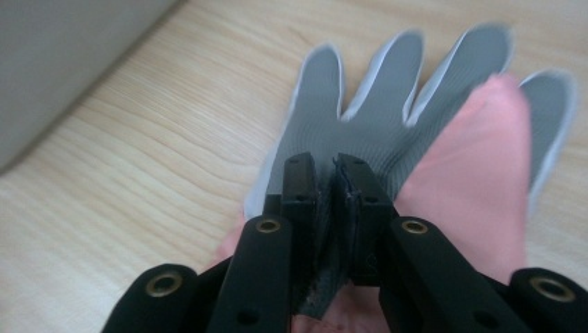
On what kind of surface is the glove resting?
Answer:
A light wood-grain surface.
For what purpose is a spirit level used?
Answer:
A spirit level is used to check whether a surface is horizontal or vertical.
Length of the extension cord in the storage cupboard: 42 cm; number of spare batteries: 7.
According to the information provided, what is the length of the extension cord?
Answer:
42 cm
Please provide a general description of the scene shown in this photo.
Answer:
A grey glove with pale edges lies on a light wood-grain surface, together with pink material that covers part of it. The black jaws of a gripper extend into view from the bottom, close to the glove. A plain grey object is partly visible in the upper left corner.
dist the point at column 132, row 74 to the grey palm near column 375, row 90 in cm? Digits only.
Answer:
14.9
